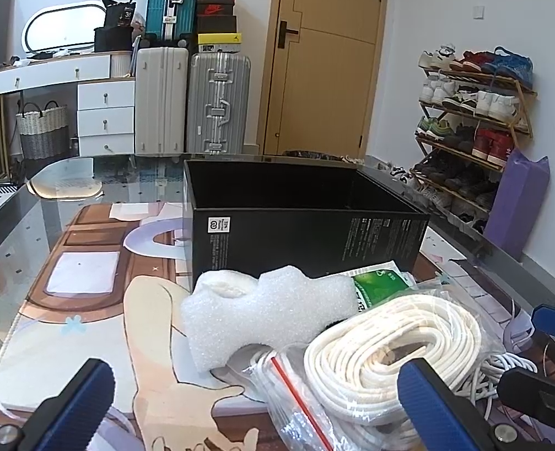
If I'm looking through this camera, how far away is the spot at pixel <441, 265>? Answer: The depth is 33.6 cm.
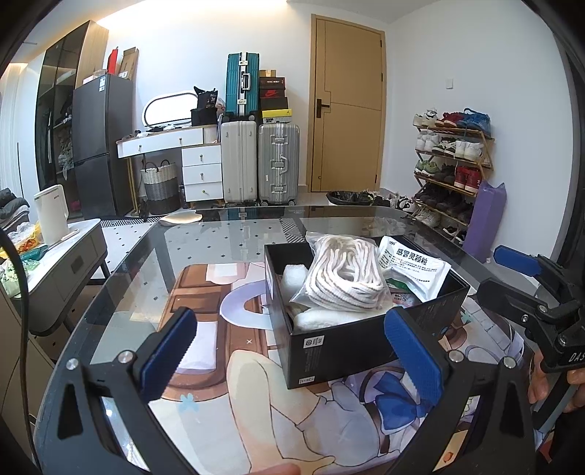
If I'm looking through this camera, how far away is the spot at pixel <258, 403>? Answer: The depth is 14.1 cm.
